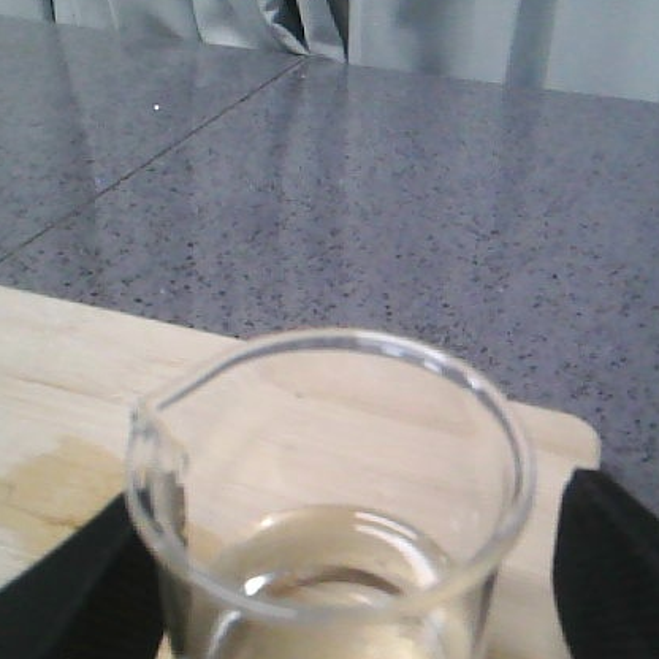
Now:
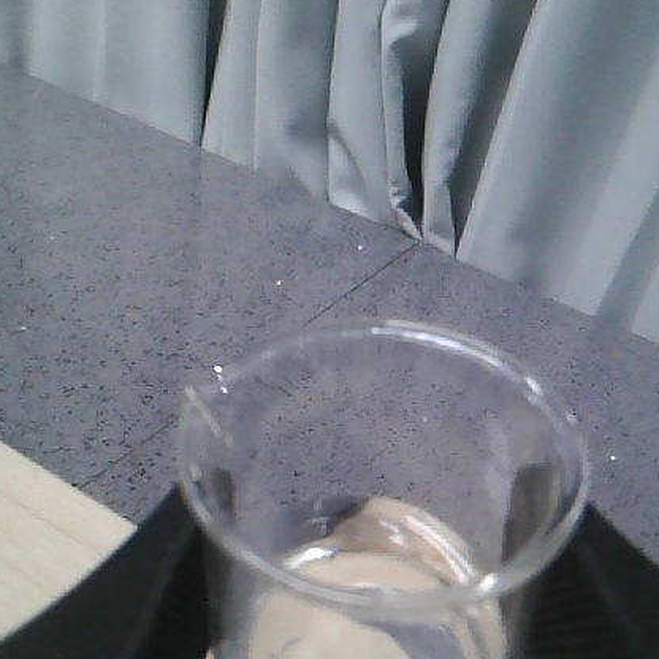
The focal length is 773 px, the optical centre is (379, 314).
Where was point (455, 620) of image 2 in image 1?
moved
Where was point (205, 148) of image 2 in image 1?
[59, 22]
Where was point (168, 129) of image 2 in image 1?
[15, 13]
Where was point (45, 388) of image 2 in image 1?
out of view
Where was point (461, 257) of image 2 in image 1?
[353, 60]
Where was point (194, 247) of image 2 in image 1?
[56, 95]
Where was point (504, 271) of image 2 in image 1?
[401, 63]
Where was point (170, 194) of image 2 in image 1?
[23, 59]
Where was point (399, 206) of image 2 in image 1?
[275, 21]
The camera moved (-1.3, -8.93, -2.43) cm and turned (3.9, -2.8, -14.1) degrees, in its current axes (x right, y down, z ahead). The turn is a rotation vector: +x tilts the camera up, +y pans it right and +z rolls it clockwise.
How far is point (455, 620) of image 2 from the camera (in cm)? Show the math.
Match in image 1: it moved, so can't triangulate
Estimated depth ≈ 8.5 cm
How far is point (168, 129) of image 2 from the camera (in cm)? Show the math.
Match in image 1: (15, 13)
Lens distortion: small
Without the rotation = (15, 13) rotated by (-3.9, 2.8, 14.1) degrees = (142, 6)
Disparity in y = 6 − 129 = -123 px
Pixels from centre = 6 − 314 = -308 px
Depth = (focal length × move down − pixels from centre × move ahead) / disparity = (773 × (-8.93) − (-308) × (-2.43)) / (-123) = (-6902.89 − 748.44) / (-123) = -7651.33 / (-123) = 62.2 cm
